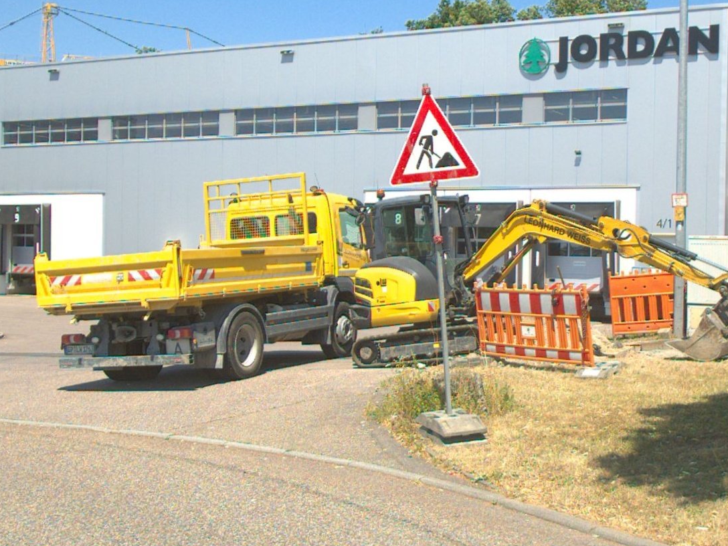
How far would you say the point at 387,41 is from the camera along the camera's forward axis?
45.9 metres

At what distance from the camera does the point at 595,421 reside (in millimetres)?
9780

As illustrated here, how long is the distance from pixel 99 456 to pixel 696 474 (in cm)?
550

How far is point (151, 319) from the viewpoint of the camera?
50.7 feet

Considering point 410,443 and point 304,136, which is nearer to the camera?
point 410,443

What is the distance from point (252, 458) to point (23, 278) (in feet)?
167

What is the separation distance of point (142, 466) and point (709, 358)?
7.36 meters

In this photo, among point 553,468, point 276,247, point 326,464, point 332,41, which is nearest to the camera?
point 553,468

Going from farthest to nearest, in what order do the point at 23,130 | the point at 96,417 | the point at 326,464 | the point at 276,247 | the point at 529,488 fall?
the point at 23,130 → the point at 276,247 → the point at 96,417 → the point at 326,464 → the point at 529,488

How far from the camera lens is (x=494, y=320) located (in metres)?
14.8

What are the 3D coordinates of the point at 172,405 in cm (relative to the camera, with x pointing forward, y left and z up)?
(1370, 239, -158)

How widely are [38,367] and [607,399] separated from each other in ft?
40.2

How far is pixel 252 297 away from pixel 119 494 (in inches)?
369

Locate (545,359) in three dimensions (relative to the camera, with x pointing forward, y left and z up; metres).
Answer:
(14.47, -2.45, -1.11)

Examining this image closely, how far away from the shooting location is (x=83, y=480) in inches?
338

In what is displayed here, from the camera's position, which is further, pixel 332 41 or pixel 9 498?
pixel 332 41

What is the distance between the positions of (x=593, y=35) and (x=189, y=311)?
29899 mm

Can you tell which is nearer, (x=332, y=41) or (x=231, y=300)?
(x=231, y=300)

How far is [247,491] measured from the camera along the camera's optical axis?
7916 mm

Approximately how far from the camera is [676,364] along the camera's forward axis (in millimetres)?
13282

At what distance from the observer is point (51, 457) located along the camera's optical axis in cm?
1003

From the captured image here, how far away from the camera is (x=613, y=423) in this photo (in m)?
9.51

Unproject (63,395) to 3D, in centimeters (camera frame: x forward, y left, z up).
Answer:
(1544, 423, -165)
